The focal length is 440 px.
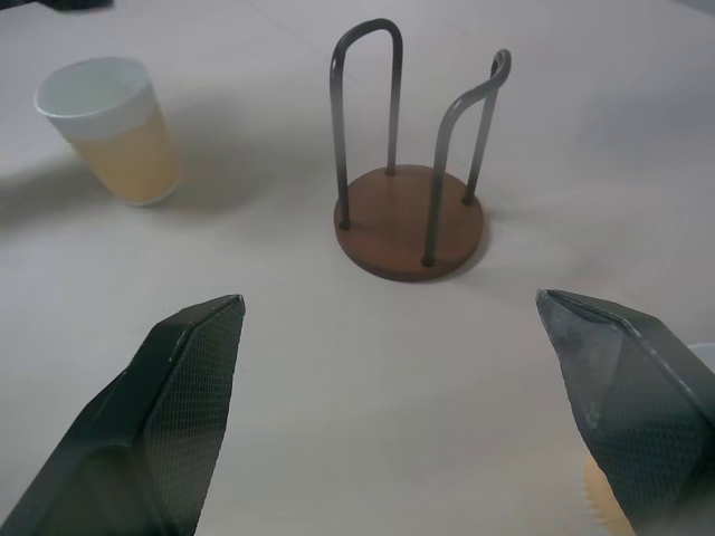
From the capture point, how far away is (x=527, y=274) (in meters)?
0.29

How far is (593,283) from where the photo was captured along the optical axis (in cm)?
28.9

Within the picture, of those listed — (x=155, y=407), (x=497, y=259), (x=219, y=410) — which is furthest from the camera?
(x=497, y=259)

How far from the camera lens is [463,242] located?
0.30 m

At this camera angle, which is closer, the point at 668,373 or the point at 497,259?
the point at 668,373

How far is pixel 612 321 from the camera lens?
0.07 metres

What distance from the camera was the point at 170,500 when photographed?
0.208 feet

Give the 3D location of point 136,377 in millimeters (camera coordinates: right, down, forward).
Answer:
(-31, 16, 64)

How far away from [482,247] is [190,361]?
0.877ft

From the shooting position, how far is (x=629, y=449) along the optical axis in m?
0.07

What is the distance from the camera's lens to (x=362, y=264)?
296 millimetres

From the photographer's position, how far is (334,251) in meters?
0.31

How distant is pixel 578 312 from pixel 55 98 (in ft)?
1.11

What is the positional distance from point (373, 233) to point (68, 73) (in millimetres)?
234

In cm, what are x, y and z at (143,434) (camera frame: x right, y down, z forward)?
(-2.7, 2.2, 5.8)

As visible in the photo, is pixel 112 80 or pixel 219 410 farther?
pixel 112 80

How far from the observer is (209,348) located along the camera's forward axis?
0.08 m

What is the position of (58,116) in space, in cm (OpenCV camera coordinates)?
(-18.5, -9.6, 27.5)

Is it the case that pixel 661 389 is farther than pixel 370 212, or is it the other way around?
pixel 370 212

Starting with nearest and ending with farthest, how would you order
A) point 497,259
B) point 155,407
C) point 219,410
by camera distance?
point 155,407 < point 219,410 < point 497,259

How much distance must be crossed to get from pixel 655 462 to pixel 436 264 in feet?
0.74

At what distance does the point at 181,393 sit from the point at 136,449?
0.036 ft
